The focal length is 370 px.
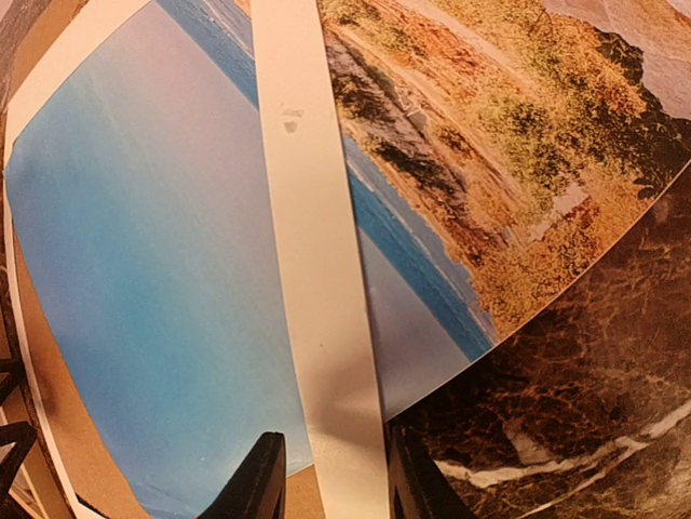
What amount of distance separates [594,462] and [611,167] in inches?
3.28

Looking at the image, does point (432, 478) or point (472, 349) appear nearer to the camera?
point (432, 478)

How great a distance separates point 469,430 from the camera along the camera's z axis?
9.4cm

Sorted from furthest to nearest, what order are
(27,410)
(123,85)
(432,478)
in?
(27,410) > (123,85) > (432,478)

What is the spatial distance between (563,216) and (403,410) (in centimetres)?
7.0

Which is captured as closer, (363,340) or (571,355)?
(571,355)

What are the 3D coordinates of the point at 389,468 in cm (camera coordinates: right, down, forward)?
(1.6, 6.2, 9.8)

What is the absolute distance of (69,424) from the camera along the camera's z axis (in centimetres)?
19.4

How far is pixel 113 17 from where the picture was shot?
0.150 meters

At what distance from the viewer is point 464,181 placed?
9.0 cm

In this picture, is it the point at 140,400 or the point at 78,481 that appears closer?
the point at 140,400

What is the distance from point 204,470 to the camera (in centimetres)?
13.7

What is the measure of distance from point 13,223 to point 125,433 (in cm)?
19.3

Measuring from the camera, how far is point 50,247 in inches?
7.12

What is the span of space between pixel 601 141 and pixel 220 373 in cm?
14.2

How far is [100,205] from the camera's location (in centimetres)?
15.3

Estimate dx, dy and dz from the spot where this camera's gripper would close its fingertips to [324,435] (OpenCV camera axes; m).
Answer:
(-0.004, 0.005, 0.018)

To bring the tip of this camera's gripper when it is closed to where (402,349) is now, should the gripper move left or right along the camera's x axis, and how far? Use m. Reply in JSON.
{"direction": "right", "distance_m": 0.018}

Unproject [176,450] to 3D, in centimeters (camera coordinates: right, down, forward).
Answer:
(-7.3, 8.7, 14.4)

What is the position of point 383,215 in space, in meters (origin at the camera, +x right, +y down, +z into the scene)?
(0.013, -0.012, 0.100)

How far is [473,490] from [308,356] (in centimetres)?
6.8

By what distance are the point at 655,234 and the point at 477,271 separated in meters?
0.051

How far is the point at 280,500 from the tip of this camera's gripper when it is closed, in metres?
0.027

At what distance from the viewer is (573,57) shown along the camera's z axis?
0.246 ft

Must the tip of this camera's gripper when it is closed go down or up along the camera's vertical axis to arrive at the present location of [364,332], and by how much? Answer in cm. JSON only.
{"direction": "up", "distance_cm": 3.1}

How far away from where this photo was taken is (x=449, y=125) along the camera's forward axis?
0.091 metres

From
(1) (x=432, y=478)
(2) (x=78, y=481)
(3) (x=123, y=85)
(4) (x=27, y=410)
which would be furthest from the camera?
(4) (x=27, y=410)
